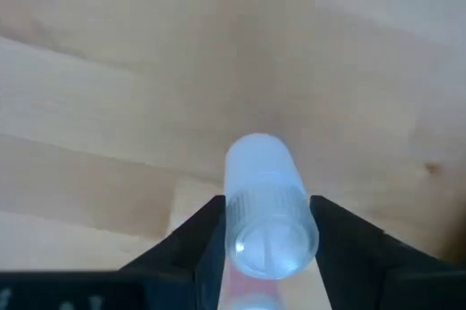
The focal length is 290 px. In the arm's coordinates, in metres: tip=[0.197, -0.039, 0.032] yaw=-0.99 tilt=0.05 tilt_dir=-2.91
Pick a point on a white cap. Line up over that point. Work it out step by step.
White cap: at (265, 236)
Where the gripper would land: (270, 206)
Error right in the picture ≈ -0.003 m
Error up in the picture ≈ 0.003 m
Picture right, in the arm's axes = (cos(yaw), sin(yaw)) = (cos(-0.99), sin(-0.99)) = (0.549, -0.836)
Picture up, in the arm's axes = (-sin(yaw), cos(yaw)) = (0.836, 0.549)
Move = error right * picture right + error up * picture up = -0.003 * (0.549, -0.836) + 0.003 * (0.836, 0.549) = (0.001, 0.004) m
Goal = tip + move = (0.197, -0.039) + (0.001, 0.004) = (0.198, -0.035) m
Length of the move = sqrt(0.001^2 + 0.004^2) = 0.004 m
Lined up before the move (within 0.02 m)? 0.004 < 0.02, so yes
